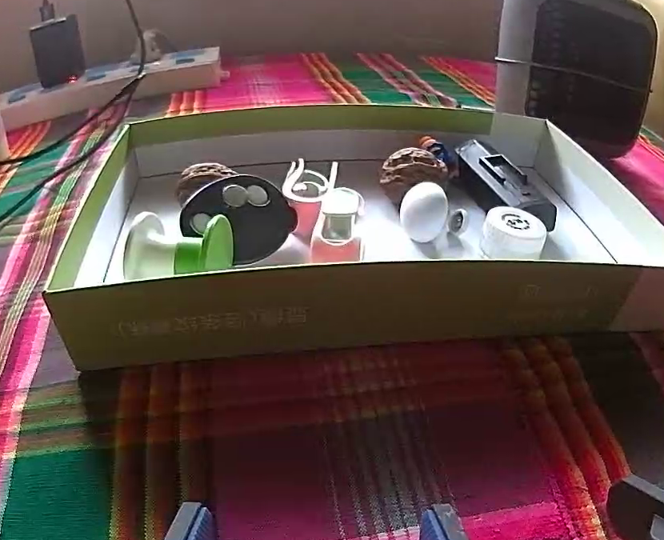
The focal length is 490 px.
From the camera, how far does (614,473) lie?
0.419 feet

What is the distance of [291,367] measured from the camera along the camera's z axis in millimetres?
156

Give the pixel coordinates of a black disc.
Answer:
[237,216]

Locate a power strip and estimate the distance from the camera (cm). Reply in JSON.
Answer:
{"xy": [109, 80], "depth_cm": 39.0}

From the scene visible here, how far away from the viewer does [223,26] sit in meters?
0.539

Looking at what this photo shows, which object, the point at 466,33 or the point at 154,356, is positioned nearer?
the point at 154,356

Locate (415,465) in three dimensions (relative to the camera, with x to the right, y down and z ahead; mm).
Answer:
(24, 54, 130)

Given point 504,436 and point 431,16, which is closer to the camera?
point 504,436

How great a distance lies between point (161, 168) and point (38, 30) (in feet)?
0.876

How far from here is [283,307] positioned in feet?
0.483

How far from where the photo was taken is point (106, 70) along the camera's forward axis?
16.45 inches

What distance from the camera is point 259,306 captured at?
0.145 m

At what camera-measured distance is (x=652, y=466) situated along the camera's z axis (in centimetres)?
12.9

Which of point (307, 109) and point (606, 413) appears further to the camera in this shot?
point (307, 109)

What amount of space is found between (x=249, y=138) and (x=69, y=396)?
0.167m

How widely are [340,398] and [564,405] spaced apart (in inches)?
2.99

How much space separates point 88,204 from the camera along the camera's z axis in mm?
177

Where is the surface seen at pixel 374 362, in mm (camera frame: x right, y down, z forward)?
(14, 30, 159)

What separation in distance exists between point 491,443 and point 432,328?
0.142 ft
